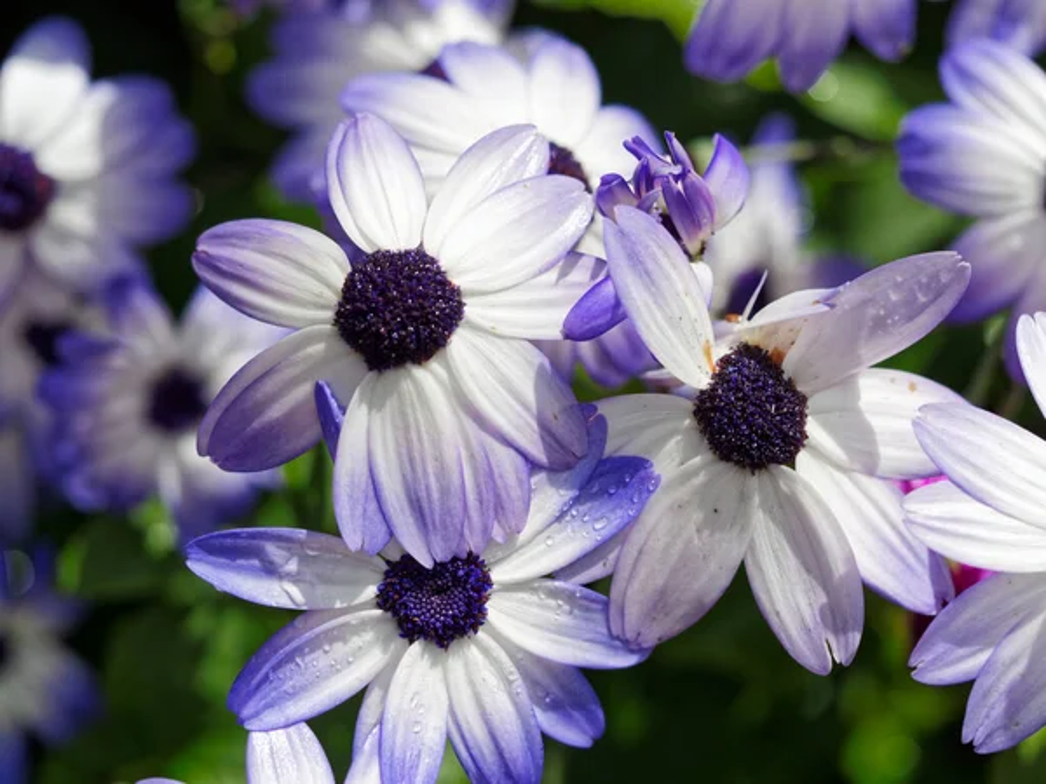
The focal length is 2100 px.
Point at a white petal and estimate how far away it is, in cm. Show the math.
Location: (804, 572)
Edge pixels: (774, 466), (830, 669)
Apparent span = √((830 − 774)² + (669 − 466)²) = 211 px
True span ≈ 2.1 cm
Depth = focal length × true span ÷ apparent span = 2100 × 2.1 ÷ 211 = 20.9 cm
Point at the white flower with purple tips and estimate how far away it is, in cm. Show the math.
Location: (776, 448)
Edge pixels: (776, 305), (783, 643)
Apparent span = √((783 − 776)² + (643 − 305)²) = 338 px
True span ≈ 3.4 cm
Depth = focal length × true span ÷ apparent span = 2100 × 3.4 ÷ 338 = 21.1 cm
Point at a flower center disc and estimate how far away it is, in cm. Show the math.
Location: (398, 309)
Edge pixels: (339, 331), (457, 288)
Apparent span = √((457 − 339)² + (331 − 288)²) = 126 px
True span ≈ 1.2 cm
Depth = focal length × true span ÷ apparent span = 2100 × 1.2 ÷ 126 = 20.0 cm
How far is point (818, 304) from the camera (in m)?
0.203
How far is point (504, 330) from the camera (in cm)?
20.8
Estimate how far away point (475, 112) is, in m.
0.232
